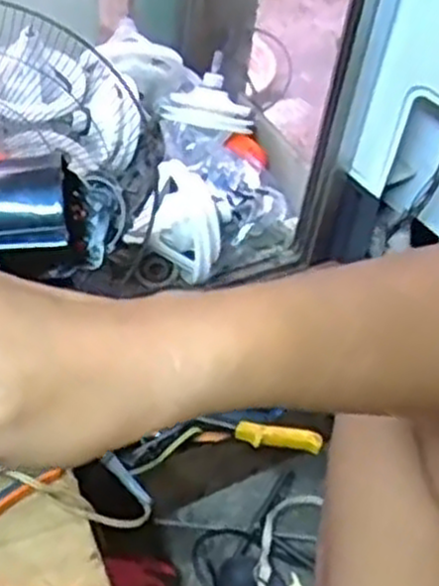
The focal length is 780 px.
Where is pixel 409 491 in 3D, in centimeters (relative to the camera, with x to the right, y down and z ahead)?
(9.9, 10.4, 44.5)

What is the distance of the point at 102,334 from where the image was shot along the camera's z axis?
24.9 centimetres

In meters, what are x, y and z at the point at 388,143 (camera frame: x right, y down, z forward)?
(0.211, -0.190, 0.996)

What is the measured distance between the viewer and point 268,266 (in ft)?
3.708

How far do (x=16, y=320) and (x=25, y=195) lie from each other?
21.76 inches

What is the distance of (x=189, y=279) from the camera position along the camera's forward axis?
1.074 meters

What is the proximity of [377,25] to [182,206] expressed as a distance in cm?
33.0

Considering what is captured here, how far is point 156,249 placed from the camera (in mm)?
1060

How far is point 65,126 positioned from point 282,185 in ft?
1.081

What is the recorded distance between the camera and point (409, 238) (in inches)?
43.16

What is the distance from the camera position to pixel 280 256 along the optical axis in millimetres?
1128

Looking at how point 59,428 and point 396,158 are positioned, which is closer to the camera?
point 59,428

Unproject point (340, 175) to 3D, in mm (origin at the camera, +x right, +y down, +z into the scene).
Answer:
(158, -156, 1044)

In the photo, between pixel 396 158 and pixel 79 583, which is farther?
pixel 396 158

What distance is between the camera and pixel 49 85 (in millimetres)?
1016

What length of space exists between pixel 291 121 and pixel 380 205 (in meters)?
0.539

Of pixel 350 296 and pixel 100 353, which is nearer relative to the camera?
pixel 100 353

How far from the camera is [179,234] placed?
1028 mm

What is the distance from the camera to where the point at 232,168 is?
1113 millimetres

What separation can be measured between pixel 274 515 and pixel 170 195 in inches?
17.43

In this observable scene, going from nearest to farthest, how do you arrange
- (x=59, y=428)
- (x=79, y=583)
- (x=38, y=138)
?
(x=59, y=428), (x=79, y=583), (x=38, y=138)

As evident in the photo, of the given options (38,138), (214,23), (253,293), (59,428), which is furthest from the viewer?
(214,23)

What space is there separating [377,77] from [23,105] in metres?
0.466
